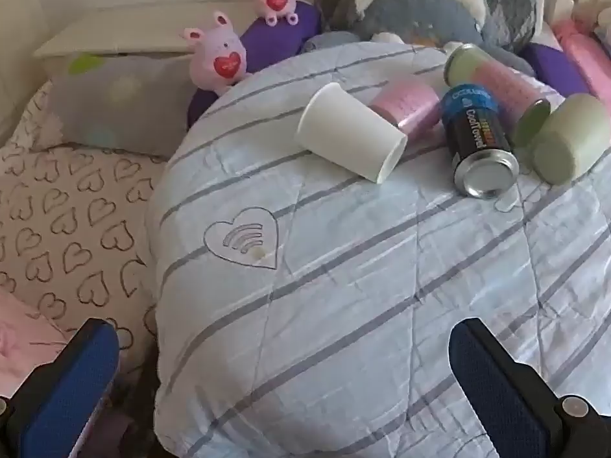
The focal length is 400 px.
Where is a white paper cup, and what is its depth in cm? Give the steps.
Location: (338, 126)
Opposite edges: (333, 162), (369, 108)
Span in the image = √((369 - 333)² + (162 - 108)²) = 65 px
True span ≈ 6.0 cm
Depth = focal length × true span / span in the image = 400 × 6.0 / 65 = 36.9 cm
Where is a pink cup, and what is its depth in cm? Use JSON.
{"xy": [407, 103], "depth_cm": 37.0}
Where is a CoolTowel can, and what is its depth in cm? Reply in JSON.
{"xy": [486, 168], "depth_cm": 32.0}
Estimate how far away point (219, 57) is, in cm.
70.1
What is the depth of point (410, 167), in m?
0.383
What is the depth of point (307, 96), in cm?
47.1
